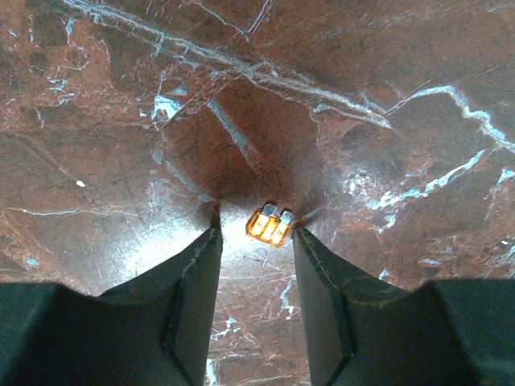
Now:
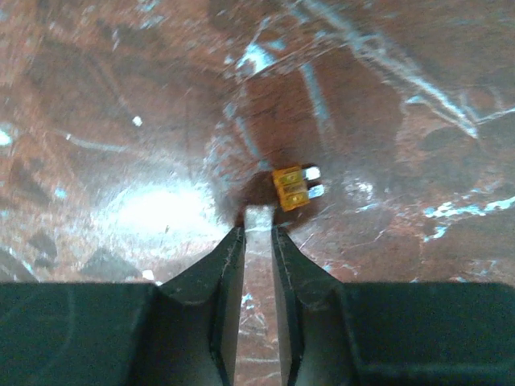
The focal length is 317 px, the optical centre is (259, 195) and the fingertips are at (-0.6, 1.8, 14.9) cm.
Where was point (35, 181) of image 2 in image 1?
[7, 255]
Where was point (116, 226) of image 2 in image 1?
[90, 280]
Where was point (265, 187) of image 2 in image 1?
[212, 216]
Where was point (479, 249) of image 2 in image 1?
[435, 228]
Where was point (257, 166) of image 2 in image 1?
[198, 198]
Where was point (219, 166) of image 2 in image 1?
[164, 206]
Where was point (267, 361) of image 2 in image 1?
[271, 379]
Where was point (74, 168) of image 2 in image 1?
[37, 237]
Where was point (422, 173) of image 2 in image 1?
[353, 170]
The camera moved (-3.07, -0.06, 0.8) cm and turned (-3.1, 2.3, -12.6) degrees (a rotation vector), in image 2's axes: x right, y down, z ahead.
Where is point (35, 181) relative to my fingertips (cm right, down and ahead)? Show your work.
Same point in image 1: (7, 255)
Lens distortion: small
Corrected for the turn = (7, 255) rotated by (3.1, -2.3, 12.6) degrees = (-19, 180)
Parallax in x = -19 - 35 = -54 px
Pixels from centre = -19 - 259 = -278 px
Depth = (focal length * move right - pixels from centre * move ahead) / parallax = (317 * (-3.07) - (-278) * 0.8) / (-54) = (-973.19 - (-222.4)) / (-54) = -750.79 / (-54) = 13.9 cm
Right of the camera ≈ -10.0 cm
Down from the camera ≈ -0.6 cm
From the fingertips = (right, down, depth) - fingertips = (-10.0, -0.6, 13.9) - (-0.6, 1.8, 14.9) = (-9.4, -2.4, -1.0) cm
Between the fingers? no
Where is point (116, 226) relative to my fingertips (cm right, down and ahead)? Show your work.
Same point in image 1: (90, 280)
Lens distortion: small
Corrected for the turn = (90, 280) rotated by (3.1, -2.3, 12.6) degrees = (62, 223)
Parallax in x = 62 - 116 = -54 px
Pixels from centre = 62 - 259 = -197 px
Depth = (focal length * move right - pixels from centre * move ahead) / parallax = (317 * (-3.07) - (-197) * 0.8) / (-54) = (-973.19 - (-157.6)) / (-54) = -815.59 / (-54) = 15.1 cm
Right of the camera = (x - centre x) * depth / focal length = (116 - 259) * 15.1 / 317 = -6.8 cm
Down from the camera = (y - centre y) * depth / focal length = (226 - 195) * 15.1 / 317 = 1.5 cm
From the fingertips = (right, down, depth) - fingertips = (-6.8, 1.5, 15.1) - (-0.6, 1.8, 14.9) = (-6.2, -0.3, 0.2) cm
Between the fingers? no
